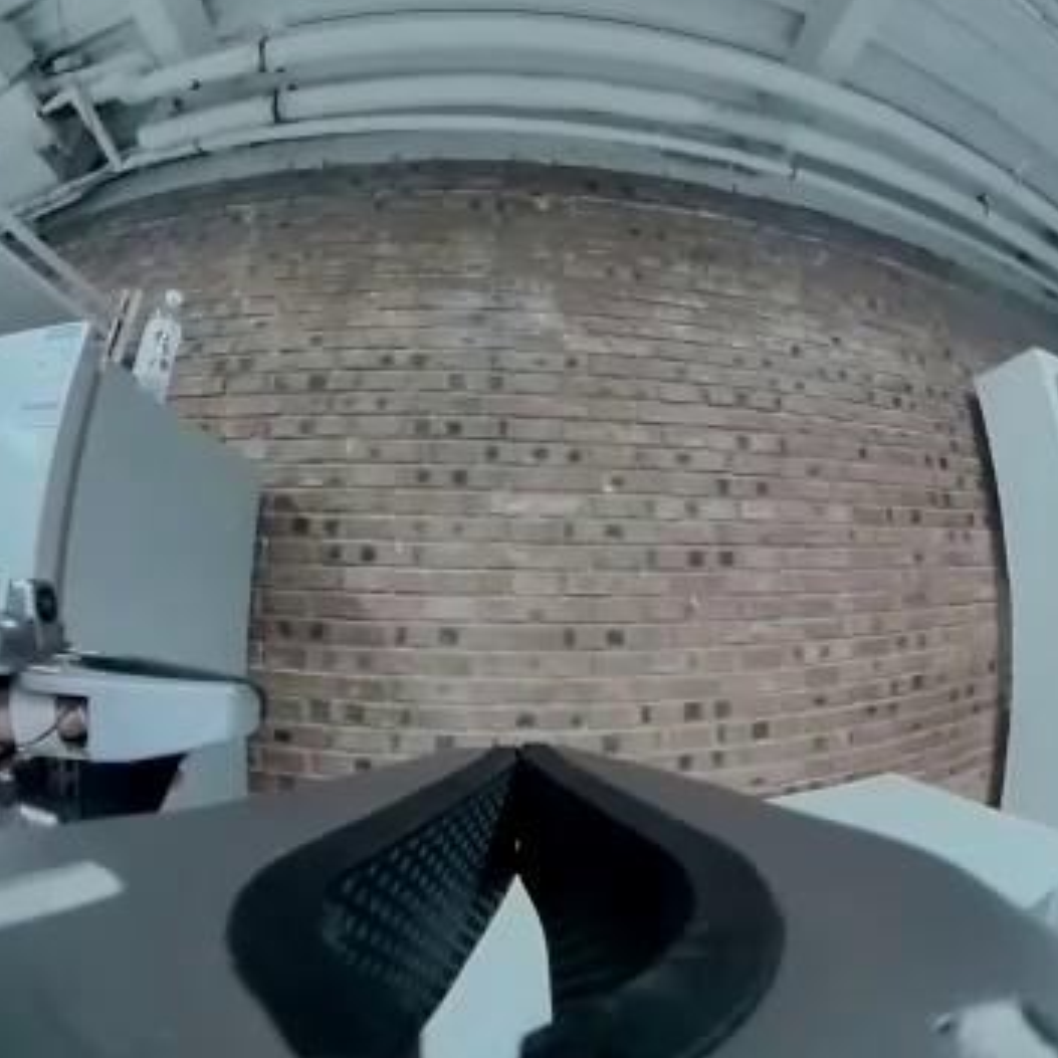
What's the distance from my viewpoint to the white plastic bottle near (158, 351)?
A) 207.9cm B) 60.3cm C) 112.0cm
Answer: B
